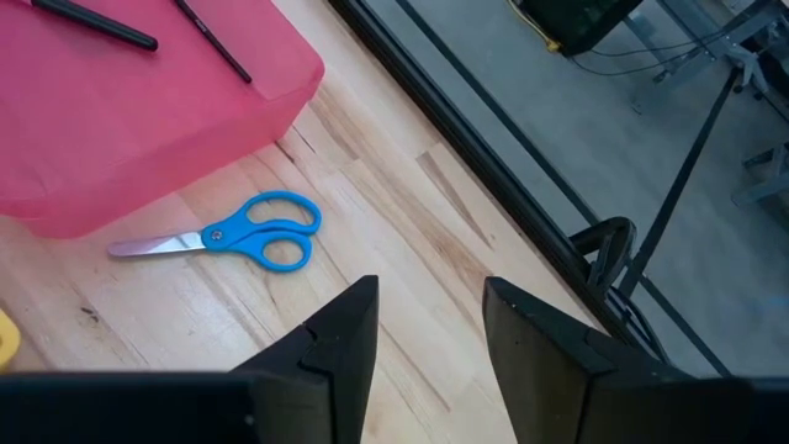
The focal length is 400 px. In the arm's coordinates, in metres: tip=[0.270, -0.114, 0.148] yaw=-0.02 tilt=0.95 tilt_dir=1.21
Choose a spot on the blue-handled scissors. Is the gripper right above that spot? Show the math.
Blue-handled scissors: pixel (237, 234)
Spot straight below the gripper: (296, 375)
Offset right in the picture ≈ -0.050 m
Offset up in the picture ≈ 0.080 m
Picture right, in the arm's axes = (cos(yaw), sin(yaw)) = (cos(-0.02), sin(-0.02)) = (1.000, -0.020)
Picture up, in the arm's axes = (-sin(yaw), cos(yaw)) = (0.020, 1.000)
Move = offset right × picture right + offset up × picture up = -0.050 × (1.000, -0.020) + 0.080 × (0.020, 1.000) = (-0.048, 0.081) m
Goal = tip + move = (0.270, -0.114) + (-0.048, 0.081) = (0.222, -0.033) m
Length of the move = √((-0.048)² + 0.081²) = 0.094 m
Lined up (within 0.02 m)? 0.094 ≥ 0.02, so no
